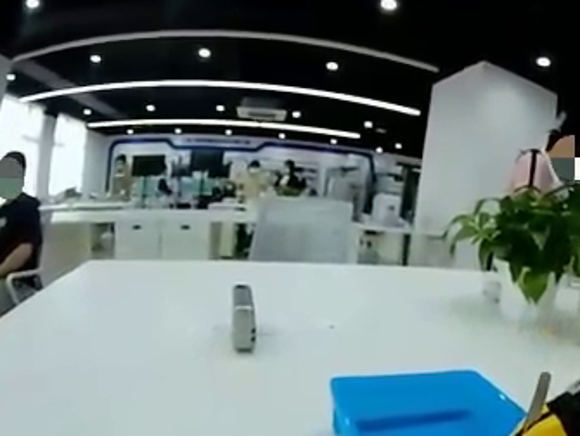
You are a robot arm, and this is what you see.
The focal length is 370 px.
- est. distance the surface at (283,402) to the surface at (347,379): 94 millimeters.
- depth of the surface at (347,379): 325 millimeters.
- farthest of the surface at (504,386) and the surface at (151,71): The surface at (151,71).
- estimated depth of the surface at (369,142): 5264 millimeters.
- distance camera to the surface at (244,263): 1123 millimeters.
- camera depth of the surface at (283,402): 372 millimeters.
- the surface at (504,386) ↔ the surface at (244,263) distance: 852 millimeters.
